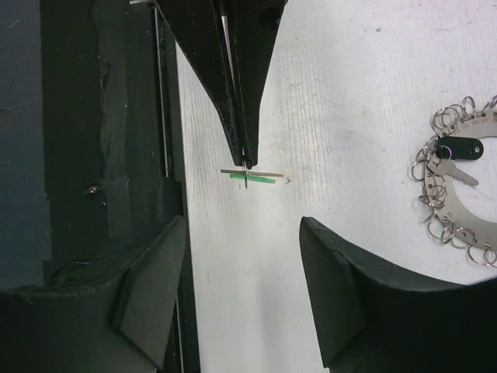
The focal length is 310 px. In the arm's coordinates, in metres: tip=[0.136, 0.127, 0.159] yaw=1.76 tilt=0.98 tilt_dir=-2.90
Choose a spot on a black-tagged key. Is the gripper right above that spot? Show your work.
Black-tagged key: pixel (454, 148)
Spot straight below the gripper: (255, 221)
Error right in the picture ~ 0.196 m
Error up in the picture ~ 0.072 m
Picture right, in the arm's axes = (cos(yaw), sin(yaw)) = (cos(1.76), sin(1.76)) = (-0.188, 0.982)
Picture up, in the arm's axes = (-sin(yaw), cos(yaw)) = (-0.982, -0.188)
Move = error right * picture right + error up * picture up = 0.196 * (-0.188, 0.982) + 0.072 * (-0.982, -0.188) = (-0.108, 0.179) m
Target = tip + move = (0.136, 0.127) + (-0.108, 0.179) = (0.028, 0.306) m
Distance to move = sqrt((-0.108)**2 + 0.179**2) = 0.209 m
Lined up (within 0.02 m)? 0.209 >= 0.02, so no
